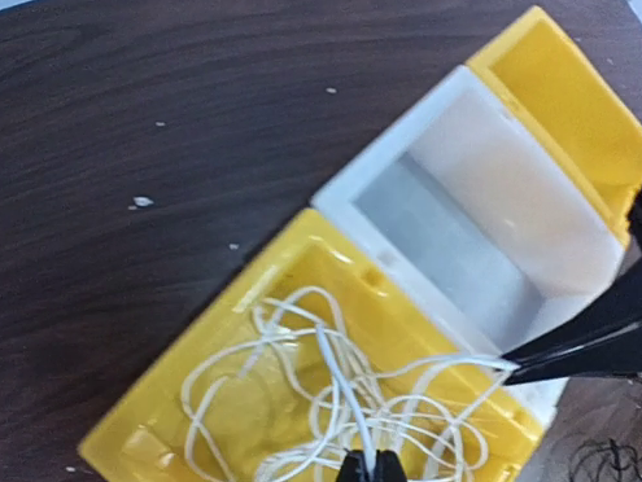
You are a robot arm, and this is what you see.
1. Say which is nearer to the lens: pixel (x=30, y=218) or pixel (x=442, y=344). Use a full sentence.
Of pixel (x=30, y=218) and pixel (x=442, y=344), the shallower in depth is pixel (x=442, y=344).
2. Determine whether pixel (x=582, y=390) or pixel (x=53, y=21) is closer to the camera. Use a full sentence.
Weighing pixel (x=582, y=390) against pixel (x=53, y=21) for camera distance, the nearer is pixel (x=53, y=21).
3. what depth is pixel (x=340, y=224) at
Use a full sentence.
Looking through the camera, pixel (x=340, y=224) is about 16.3cm away.
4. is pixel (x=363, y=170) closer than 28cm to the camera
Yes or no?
Yes
